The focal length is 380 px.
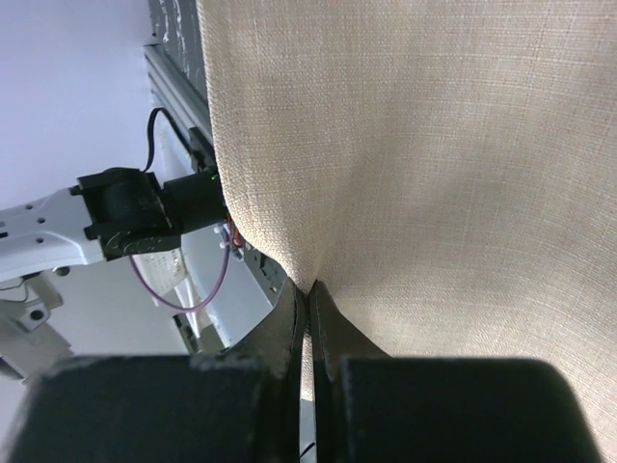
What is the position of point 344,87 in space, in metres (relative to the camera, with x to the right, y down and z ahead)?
(0.011, -0.051, 0.129)

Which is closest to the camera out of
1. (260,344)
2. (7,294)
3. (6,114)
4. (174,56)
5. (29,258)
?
(260,344)

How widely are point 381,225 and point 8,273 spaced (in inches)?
13.74

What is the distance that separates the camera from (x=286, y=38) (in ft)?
0.388

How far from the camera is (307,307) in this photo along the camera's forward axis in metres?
0.112

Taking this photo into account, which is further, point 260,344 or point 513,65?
point 513,65

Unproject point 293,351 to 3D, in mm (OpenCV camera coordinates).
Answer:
(-4, 24, 79)

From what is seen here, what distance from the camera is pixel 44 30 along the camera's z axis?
19.69 inches

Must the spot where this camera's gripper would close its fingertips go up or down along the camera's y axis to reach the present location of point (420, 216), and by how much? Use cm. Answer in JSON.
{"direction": "up", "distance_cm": 2.7}

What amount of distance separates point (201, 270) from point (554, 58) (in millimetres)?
738

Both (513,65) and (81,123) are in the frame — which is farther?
(81,123)

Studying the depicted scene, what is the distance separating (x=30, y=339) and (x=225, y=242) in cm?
59.7

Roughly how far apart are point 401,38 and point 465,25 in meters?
0.021

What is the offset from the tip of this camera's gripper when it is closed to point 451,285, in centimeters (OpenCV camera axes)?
(6.3, 0.3, 1.6)

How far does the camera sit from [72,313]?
5.421 ft

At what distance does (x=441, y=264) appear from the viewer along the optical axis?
162mm

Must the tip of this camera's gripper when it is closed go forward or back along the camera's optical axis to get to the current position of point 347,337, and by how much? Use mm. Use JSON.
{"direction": "back", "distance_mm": 62}

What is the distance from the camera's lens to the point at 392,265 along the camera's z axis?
0.527 feet

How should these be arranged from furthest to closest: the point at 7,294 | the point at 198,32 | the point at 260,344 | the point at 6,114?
the point at 7,294, the point at 6,114, the point at 198,32, the point at 260,344

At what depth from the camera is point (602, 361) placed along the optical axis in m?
0.145

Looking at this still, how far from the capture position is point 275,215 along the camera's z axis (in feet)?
0.421

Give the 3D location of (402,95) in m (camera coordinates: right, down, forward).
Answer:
(0.033, -0.050, 0.136)

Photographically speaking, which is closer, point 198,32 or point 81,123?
point 198,32

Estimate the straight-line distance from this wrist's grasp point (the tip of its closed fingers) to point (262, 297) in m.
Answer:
0.338

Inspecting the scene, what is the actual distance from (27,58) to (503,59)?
62.4 cm

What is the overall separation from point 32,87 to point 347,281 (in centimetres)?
61.2

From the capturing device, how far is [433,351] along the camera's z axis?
17.6cm
